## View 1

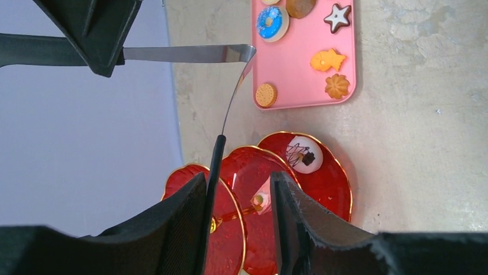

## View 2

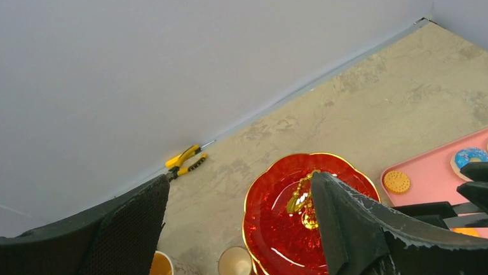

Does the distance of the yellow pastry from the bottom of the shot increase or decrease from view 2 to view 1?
increase

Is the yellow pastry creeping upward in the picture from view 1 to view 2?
no

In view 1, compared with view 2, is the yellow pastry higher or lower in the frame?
higher

